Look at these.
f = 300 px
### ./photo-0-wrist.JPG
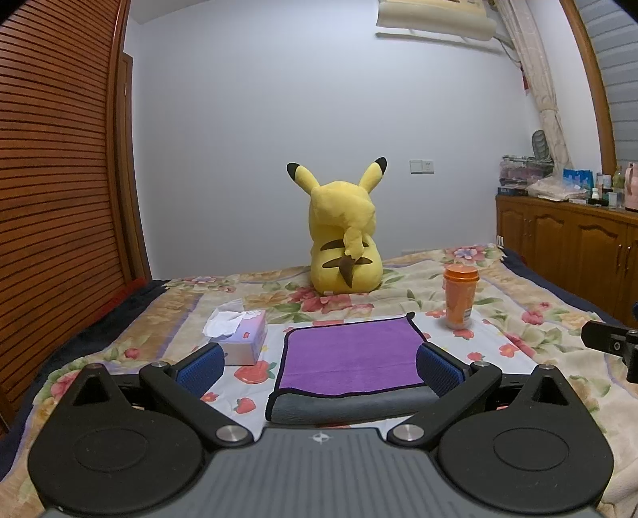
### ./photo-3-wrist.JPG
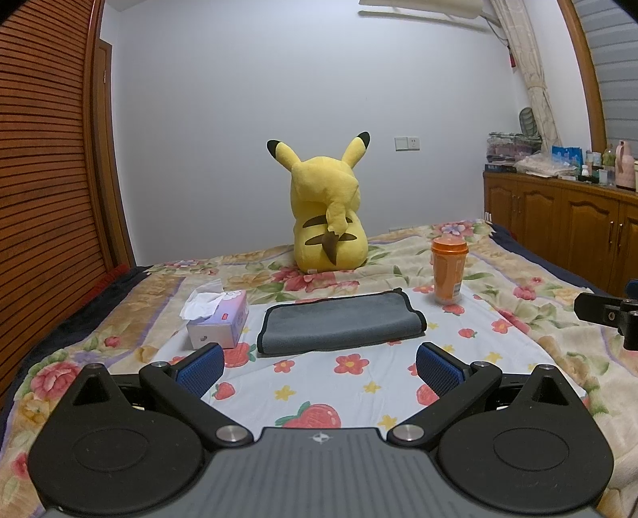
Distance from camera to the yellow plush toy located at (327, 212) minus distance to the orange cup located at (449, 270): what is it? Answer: That's about 28.1 cm.
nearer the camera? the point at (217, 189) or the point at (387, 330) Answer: Looks like the point at (387, 330).
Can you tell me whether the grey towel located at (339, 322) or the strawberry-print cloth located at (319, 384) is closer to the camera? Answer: The strawberry-print cloth is closer to the camera.
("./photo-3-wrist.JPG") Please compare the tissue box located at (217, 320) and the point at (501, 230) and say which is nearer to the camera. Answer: The tissue box located at (217, 320) is closest.
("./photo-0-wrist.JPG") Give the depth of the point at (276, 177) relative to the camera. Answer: That's 185.7 cm.
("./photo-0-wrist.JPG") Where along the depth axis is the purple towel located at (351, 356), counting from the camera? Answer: 55.0 cm, roughly.
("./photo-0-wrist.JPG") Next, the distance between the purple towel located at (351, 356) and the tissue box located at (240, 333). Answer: It's about 22.2 cm.
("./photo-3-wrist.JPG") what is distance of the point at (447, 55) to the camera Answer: About 162.1 cm.
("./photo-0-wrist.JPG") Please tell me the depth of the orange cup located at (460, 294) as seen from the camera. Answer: Its depth is about 58.8 cm.
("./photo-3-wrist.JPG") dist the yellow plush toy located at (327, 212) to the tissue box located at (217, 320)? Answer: Around 47.0 cm.
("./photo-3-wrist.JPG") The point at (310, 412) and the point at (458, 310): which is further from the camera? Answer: It's the point at (458, 310).
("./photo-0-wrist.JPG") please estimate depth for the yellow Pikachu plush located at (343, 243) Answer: Around 92.6 cm.
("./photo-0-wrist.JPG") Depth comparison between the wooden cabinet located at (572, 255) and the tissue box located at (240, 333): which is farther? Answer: The wooden cabinet is the more distant one.
